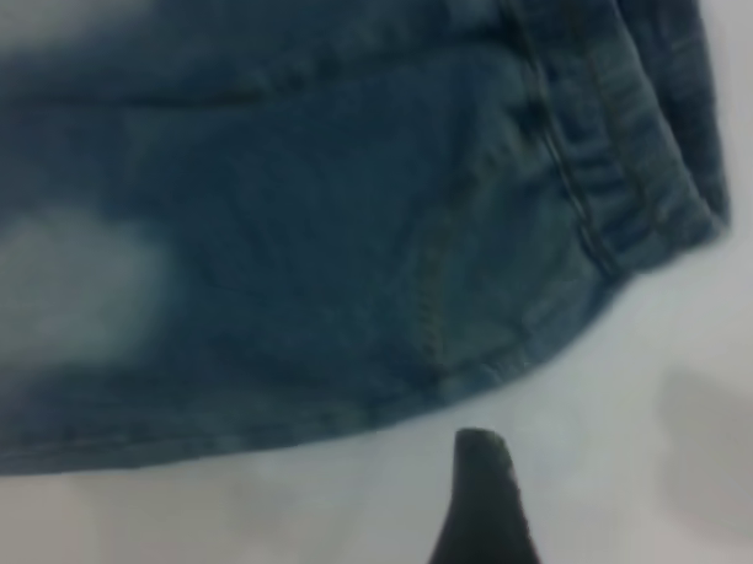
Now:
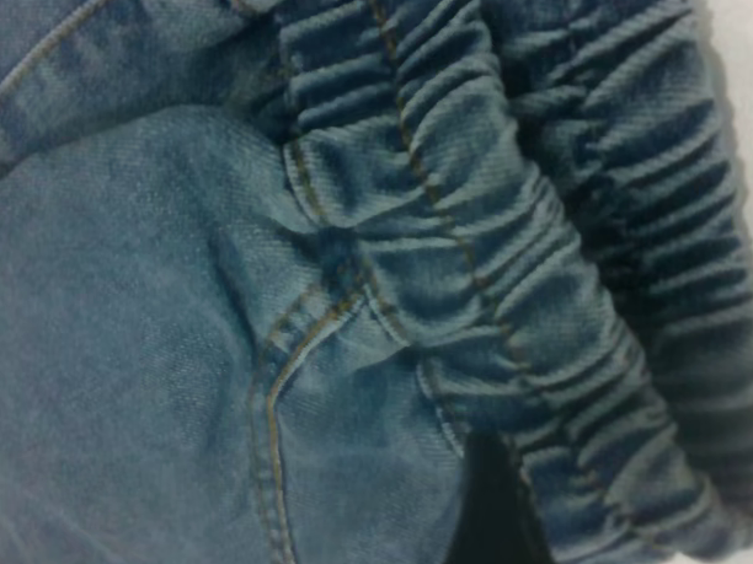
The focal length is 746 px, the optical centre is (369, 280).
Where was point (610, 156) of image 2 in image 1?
[658, 66]
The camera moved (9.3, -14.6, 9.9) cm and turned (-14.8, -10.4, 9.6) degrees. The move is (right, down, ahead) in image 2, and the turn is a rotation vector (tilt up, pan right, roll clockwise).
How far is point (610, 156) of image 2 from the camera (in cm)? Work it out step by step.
Match in image 1: (658, 66)
Lens distortion: small
With the camera's turn undone = (658, 66) rotated by (14.8, 10.4, -9.6) degrees = (812, -272)
Shift in y = -272 - 156 = -428 px
Pixels from centre = -272 - 280 = -552 px
Depth = (focal length × move down - pixels from centre × move ahead) / shift = (746 × (-14.6) - (-552) × 9.9) / (-428) = (-10891.6 - (-5464.8)) / (-428) = -5426.8 / (-428) = 12.7 cm
